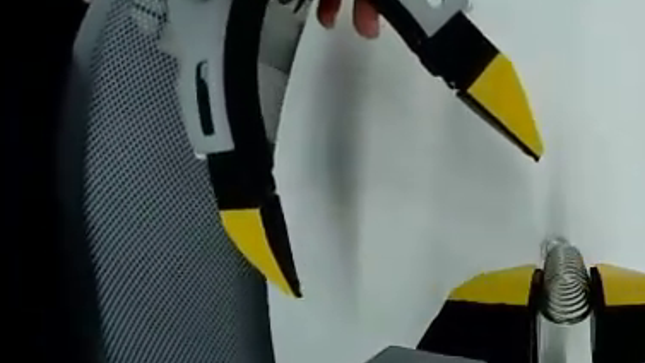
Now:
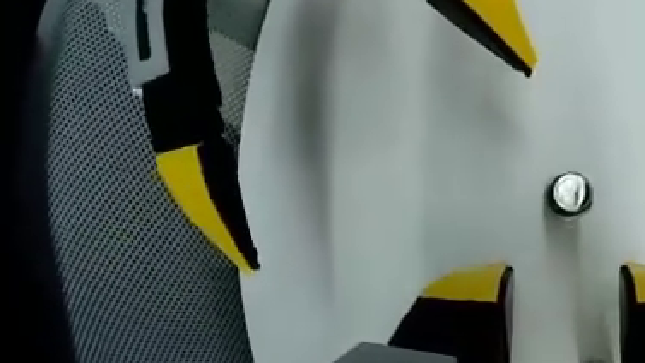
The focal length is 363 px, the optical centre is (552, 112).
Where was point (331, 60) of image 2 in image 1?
[360, 107]
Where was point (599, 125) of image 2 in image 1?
[579, 193]
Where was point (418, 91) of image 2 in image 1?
[436, 148]
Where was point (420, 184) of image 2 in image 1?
[434, 224]
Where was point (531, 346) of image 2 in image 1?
hidden
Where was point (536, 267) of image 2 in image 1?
hidden
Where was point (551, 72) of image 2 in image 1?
[546, 145]
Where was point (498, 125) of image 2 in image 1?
[499, 185]
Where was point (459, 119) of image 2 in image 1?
[468, 175]
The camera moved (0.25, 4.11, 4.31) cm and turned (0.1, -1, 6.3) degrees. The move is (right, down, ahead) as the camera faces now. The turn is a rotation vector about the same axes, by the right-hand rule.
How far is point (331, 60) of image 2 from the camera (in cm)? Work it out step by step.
Match in image 1: (360, 107)
Lens distortion: too large to triangulate
Estimated depth ≈ 18.2 cm
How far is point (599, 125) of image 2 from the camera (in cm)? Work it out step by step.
Match in image 1: (579, 193)
Lens distortion: small
With the camera's turn undone = (579, 193) rotated by (-0.1, 1, -6.3) degrees = (594, 190)
Parallax in y = 190 - 125 = 65 px
Pixels from centre = 190 - 112 = 78 px
Depth = (focal length * move down - pixels from centre * move ahead) / parallax = (363 * 4.11 - 78 * 4.31) / 65 = (1491.93 - 336.18) / 65 = 1155.75 / 65 = 17.8 cm
